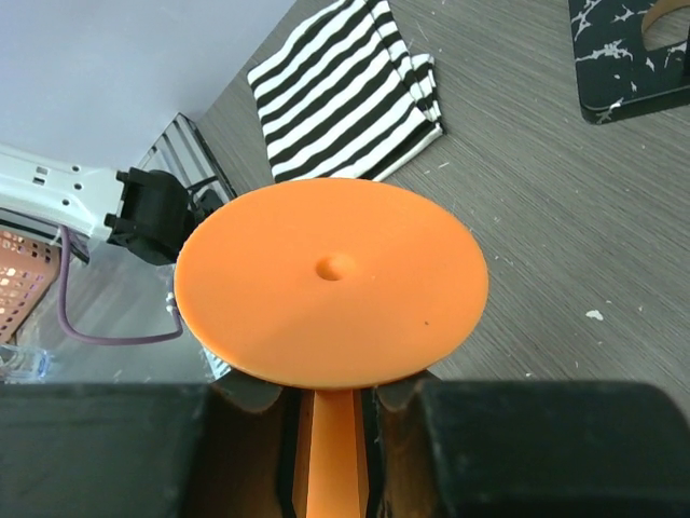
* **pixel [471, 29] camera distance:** 43 centimeters
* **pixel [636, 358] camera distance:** 28 centimeters
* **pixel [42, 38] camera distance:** 56 centimeters
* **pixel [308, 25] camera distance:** 56 centimeters
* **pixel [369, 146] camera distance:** 44 centimeters
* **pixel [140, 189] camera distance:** 42 centimeters
